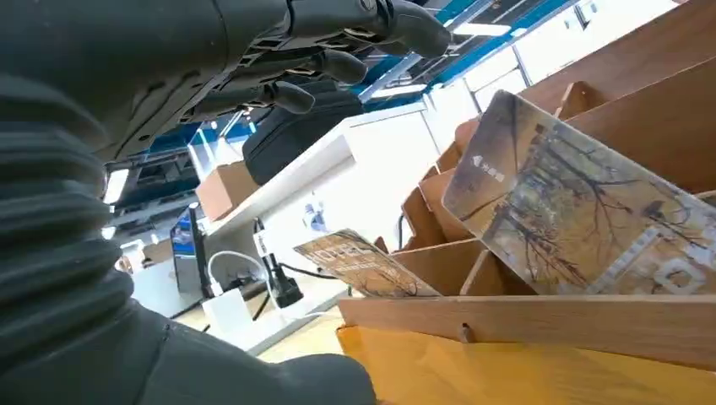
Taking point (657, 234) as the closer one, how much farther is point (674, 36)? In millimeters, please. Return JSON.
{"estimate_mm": 69}

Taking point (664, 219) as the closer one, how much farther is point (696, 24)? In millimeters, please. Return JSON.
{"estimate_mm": 64}

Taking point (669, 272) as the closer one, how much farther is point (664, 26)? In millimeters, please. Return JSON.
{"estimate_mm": 72}

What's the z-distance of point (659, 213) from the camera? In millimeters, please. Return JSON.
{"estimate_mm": 95}

